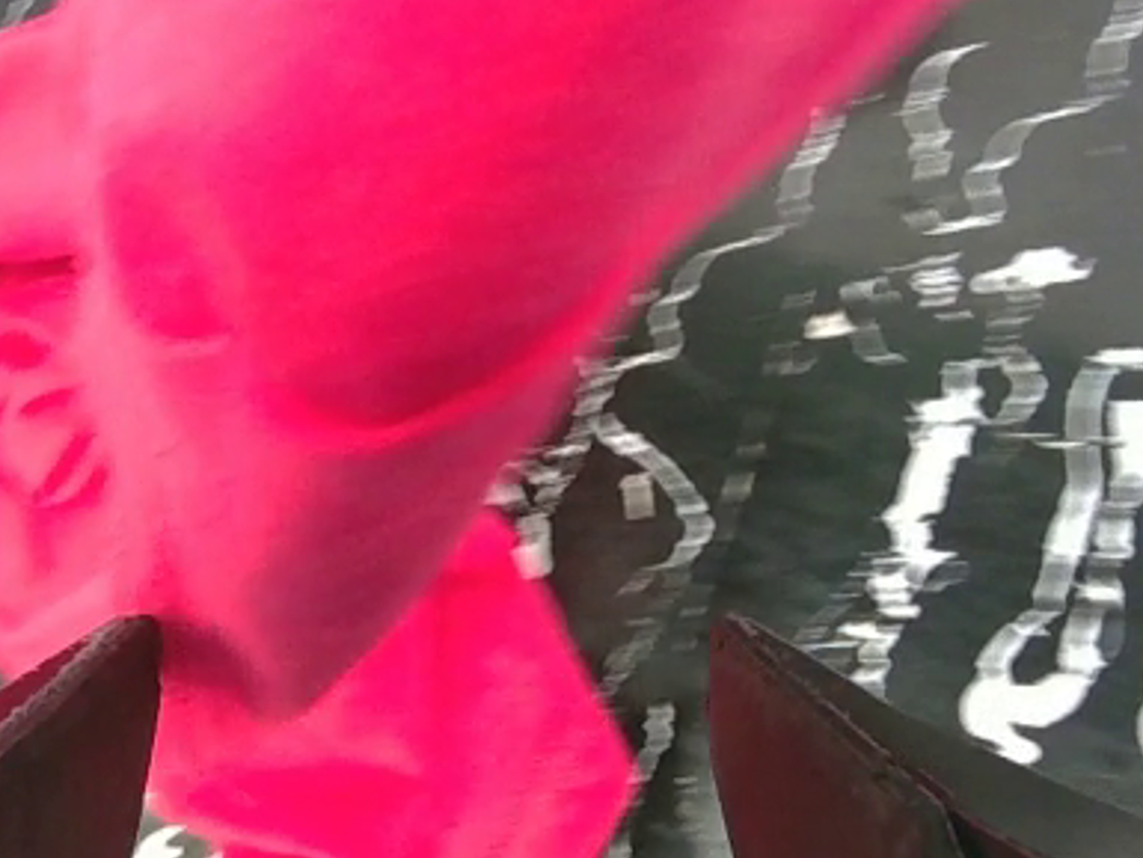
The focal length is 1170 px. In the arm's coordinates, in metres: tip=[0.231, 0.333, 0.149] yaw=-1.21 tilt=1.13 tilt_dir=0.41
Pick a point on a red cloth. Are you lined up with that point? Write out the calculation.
Red cloth: at (46, 372)
Going straight down, the gripper lands at: (491, 714)
Gap right in the image: about -0.097 m
Gap up in the image: about 0.076 m
Image right, in the arm's axes = (cos(yaw), sin(yaw)) = (cos(-1.21), sin(-1.21)) = (0.353, -0.936)
Image up, in the arm's axes = (-sin(yaw), cos(yaw)) = (0.936, 0.353)
Move = gap right * image right + gap up * image up = -0.097 * (0.353, -0.936) + 0.076 * (0.936, 0.353) = (0.037, 0.118) m
New position = tip + move = (0.231, 0.333) + (0.037, 0.118) = (0.268, 0.451) m
Distance to move = sqrt(0.037^2 + 0.118^2) = 0.124 m
Lined up (within 0.02 m)? 0.124 >= 0.02, so no
